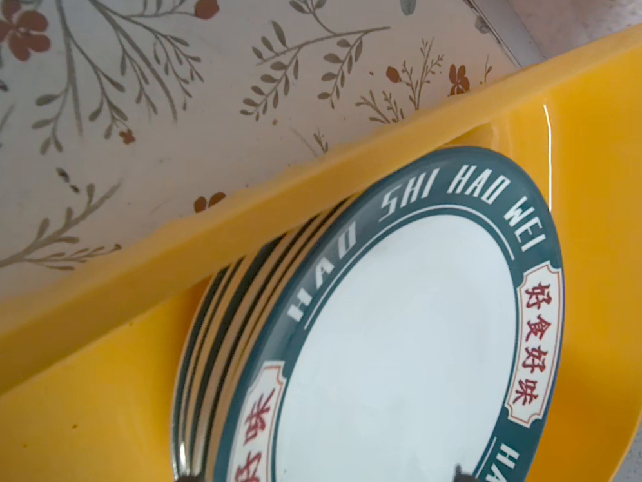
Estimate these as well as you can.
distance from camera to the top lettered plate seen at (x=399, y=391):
0.16 m
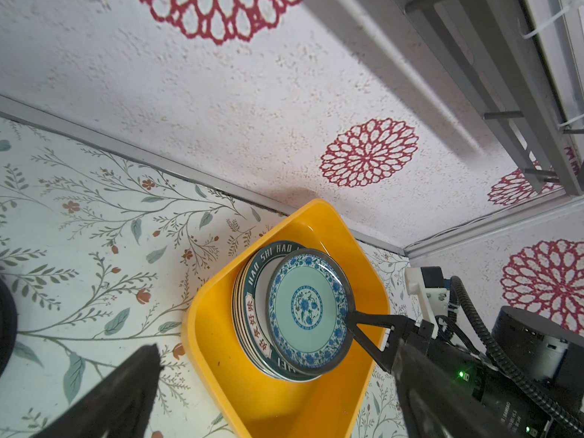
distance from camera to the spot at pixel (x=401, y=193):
0.58 m
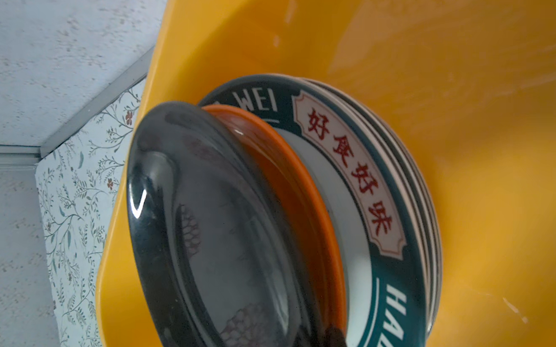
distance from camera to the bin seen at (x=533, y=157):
0.11 m
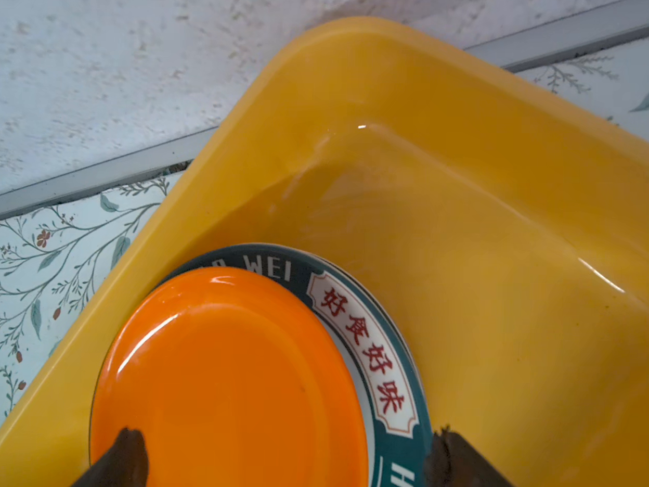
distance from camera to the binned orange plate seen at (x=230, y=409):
0.17 m
